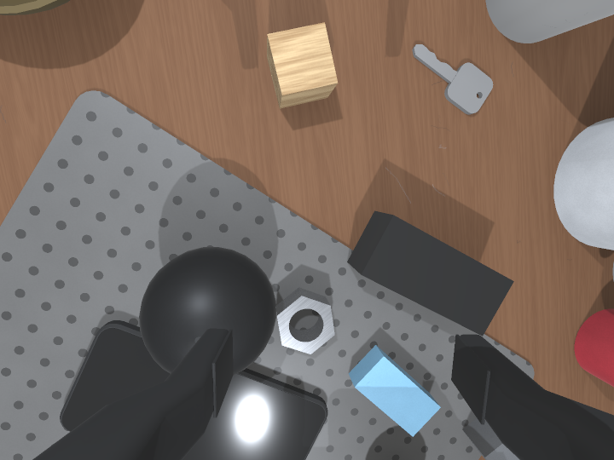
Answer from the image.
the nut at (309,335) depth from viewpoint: 0.21 meters
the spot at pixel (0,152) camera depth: 0.18 meters
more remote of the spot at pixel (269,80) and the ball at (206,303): the spot at pixel (269,80)
